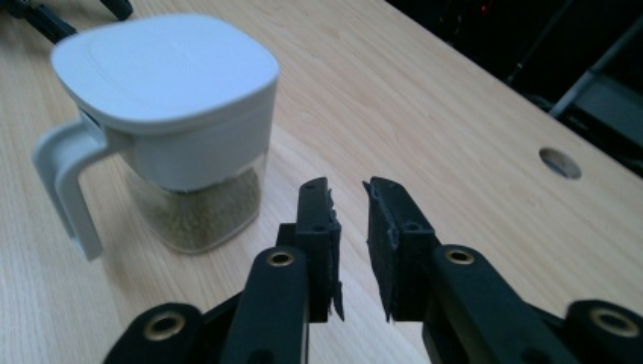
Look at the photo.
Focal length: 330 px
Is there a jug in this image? Yep
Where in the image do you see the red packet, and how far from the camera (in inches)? No red packet in view
